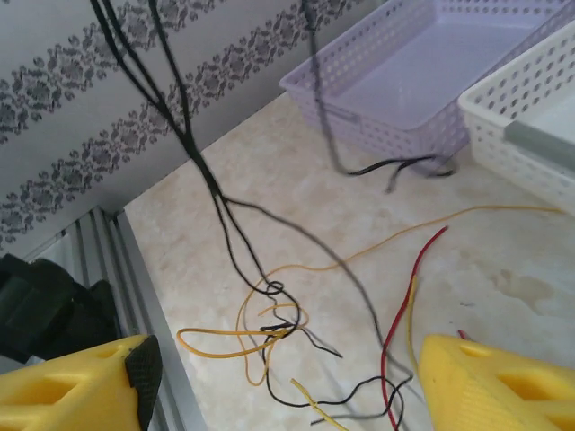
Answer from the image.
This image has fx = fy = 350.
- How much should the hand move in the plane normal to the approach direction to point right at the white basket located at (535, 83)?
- 25.7 centimeters right, then 4.2 centimeters up
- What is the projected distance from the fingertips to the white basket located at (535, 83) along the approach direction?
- 31.6 centimeters
